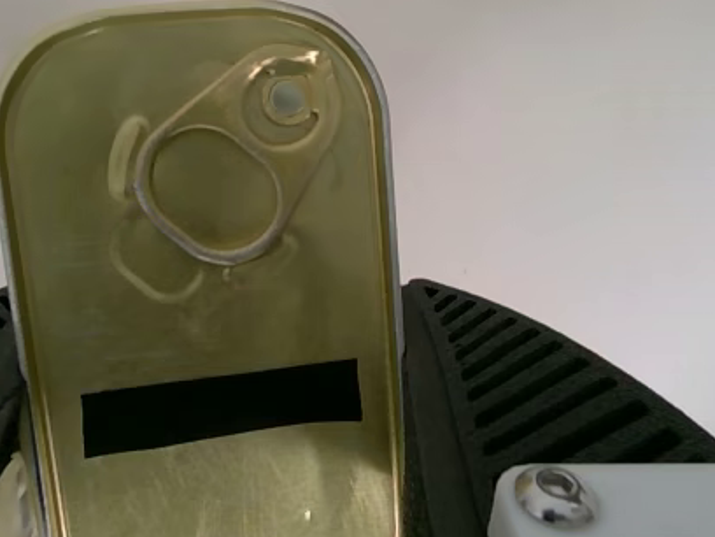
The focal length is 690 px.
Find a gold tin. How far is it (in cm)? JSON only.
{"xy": [225, 529], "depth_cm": 10.4}
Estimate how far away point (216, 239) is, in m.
0.101
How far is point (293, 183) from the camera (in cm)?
10.2
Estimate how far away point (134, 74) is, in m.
0.098
